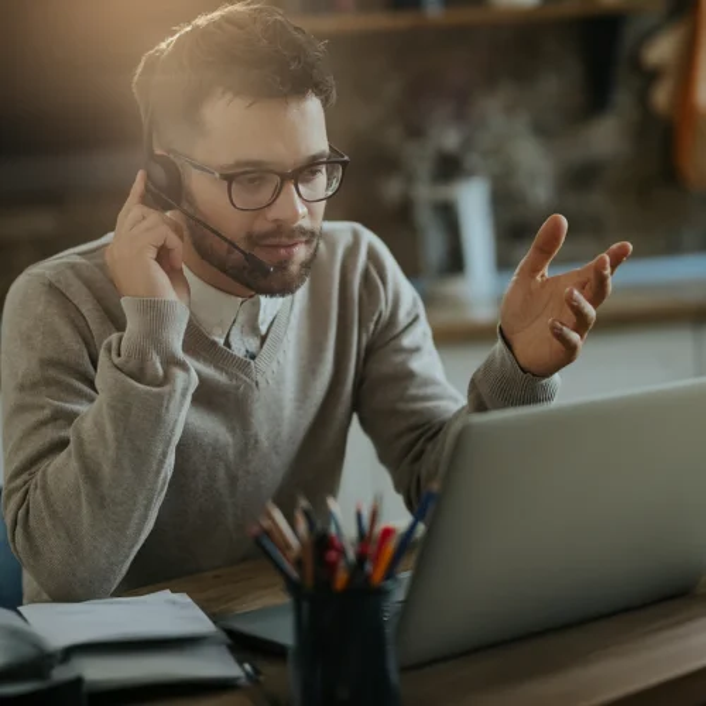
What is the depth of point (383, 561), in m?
0.86
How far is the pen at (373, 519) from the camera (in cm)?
87.5
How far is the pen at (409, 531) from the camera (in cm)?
85.5
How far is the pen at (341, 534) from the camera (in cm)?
89.5
